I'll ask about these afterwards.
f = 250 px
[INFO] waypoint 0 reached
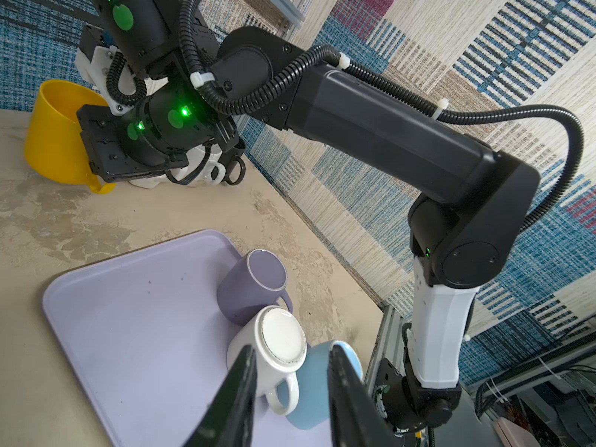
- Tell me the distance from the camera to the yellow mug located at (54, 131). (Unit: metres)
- 0.269 meters
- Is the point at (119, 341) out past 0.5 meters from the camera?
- no
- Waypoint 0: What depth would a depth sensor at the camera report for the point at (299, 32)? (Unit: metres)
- 0.705 meters
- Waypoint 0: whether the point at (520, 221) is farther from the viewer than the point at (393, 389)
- no
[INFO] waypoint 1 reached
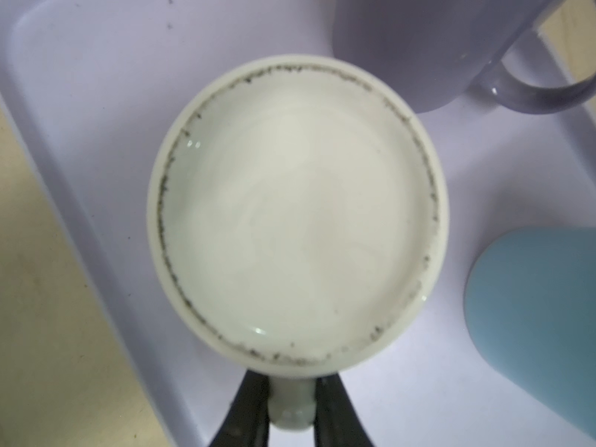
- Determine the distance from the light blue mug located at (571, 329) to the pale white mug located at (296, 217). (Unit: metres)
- 0.106 meters
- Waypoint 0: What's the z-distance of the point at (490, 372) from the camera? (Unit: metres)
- 0.671 meters
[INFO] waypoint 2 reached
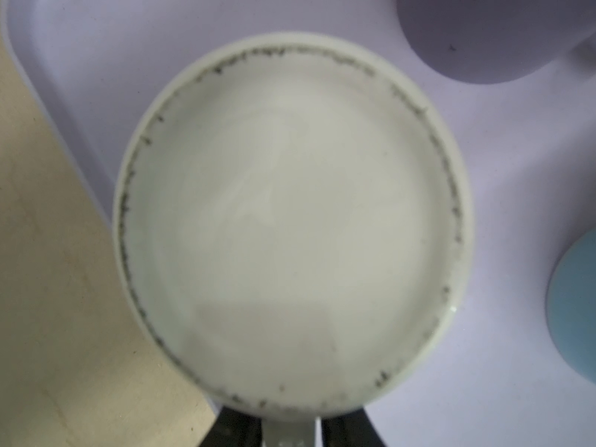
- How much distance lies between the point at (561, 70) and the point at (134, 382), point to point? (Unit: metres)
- 0.267 meters
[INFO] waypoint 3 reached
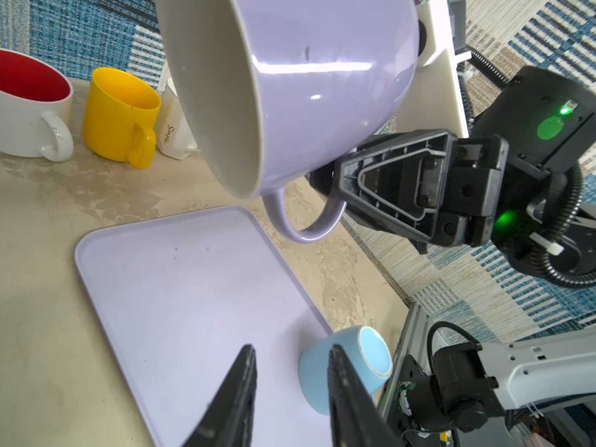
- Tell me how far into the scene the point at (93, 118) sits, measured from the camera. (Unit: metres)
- 0.324 meters
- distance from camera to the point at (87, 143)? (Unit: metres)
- 0.348 meters
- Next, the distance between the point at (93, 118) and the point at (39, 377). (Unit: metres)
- 0.281 meters
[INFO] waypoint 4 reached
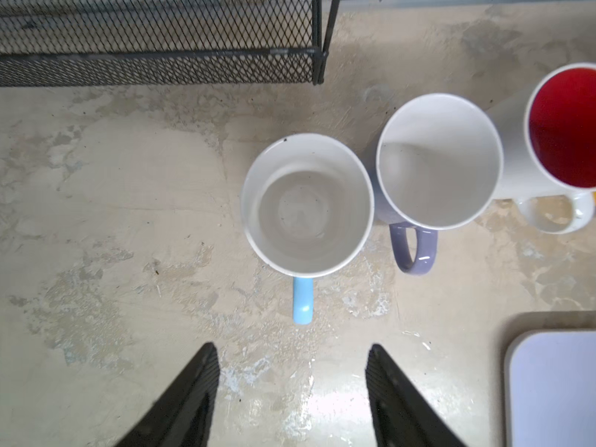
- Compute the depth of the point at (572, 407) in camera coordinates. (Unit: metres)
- 0.255 meters
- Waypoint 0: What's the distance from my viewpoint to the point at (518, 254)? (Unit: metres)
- 0.586 meters
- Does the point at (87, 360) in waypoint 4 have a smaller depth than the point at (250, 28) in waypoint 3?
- no
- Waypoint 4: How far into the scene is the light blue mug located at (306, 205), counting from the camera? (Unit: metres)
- 0.257 meters
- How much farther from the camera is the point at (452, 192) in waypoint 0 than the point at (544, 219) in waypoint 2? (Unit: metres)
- 0.114 meters
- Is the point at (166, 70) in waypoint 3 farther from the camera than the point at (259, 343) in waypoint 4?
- yes
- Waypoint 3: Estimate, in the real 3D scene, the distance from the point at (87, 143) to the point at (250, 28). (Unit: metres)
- 0.412 meters
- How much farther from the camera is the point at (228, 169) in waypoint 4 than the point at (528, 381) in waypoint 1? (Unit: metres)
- 0.141 meters
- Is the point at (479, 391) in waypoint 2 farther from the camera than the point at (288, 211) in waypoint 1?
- yes
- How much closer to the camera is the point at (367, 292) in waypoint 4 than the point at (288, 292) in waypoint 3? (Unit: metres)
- 0.170 meters
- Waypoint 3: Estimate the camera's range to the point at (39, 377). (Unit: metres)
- 0.207 meters
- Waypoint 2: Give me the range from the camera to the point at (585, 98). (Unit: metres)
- 0.115 meters
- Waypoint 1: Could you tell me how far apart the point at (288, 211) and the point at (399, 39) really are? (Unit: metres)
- 0.084 meters
